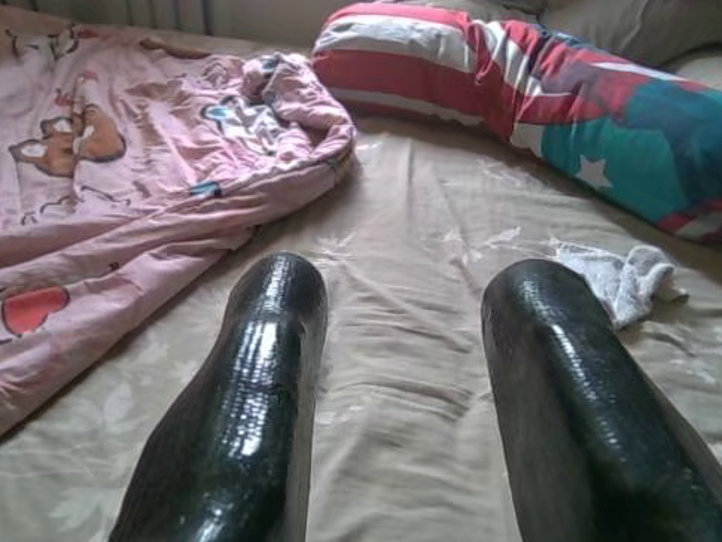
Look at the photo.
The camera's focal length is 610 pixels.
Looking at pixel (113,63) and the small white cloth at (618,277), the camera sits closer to the small white cloth at (618,277).
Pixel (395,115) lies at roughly 110.8 cm from the camera.
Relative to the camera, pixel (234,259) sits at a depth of 74.4 cm.
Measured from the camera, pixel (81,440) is 51.4 cm away.
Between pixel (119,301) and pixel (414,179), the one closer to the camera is pixel (119,301).
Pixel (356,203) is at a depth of 87.4 cm.
